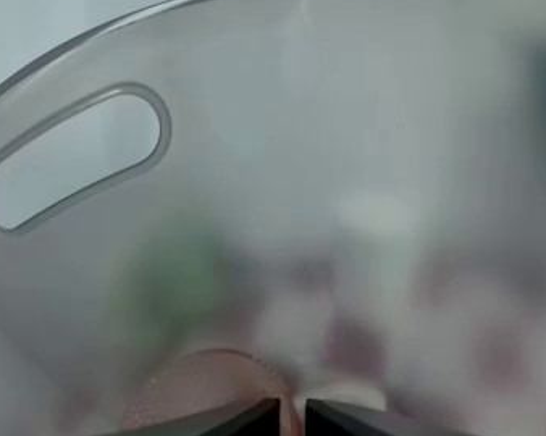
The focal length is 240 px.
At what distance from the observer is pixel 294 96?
0.195 m

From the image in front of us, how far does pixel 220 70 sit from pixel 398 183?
176mm

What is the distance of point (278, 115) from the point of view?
0.192m

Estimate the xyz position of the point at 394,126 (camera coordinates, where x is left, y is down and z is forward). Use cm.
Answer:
(-9.6, -7.7, 18.5)

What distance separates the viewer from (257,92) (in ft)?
0.646

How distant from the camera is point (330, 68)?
0.198 meters

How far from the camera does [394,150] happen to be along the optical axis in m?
0.183

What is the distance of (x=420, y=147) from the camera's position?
18.2cm

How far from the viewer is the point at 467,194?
17.5 centimetres

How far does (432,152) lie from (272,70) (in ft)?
0.484

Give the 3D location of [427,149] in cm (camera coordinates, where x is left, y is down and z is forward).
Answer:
(-12.4, -6.2, 18.2)

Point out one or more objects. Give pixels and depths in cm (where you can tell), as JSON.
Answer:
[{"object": "cup", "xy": [196, 391]}, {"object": "translucent basket", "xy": [307, 99], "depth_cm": 19.4}]

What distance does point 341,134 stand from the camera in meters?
0.187
